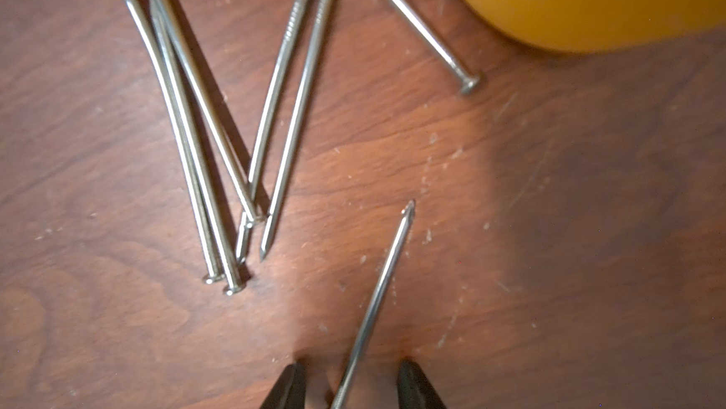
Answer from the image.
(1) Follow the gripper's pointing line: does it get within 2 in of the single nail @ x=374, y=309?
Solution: Yes.
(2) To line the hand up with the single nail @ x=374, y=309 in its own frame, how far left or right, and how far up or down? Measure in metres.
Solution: 0.006 m to the right, 0.025 m up.
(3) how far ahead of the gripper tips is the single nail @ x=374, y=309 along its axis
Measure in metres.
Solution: 0.005 m.
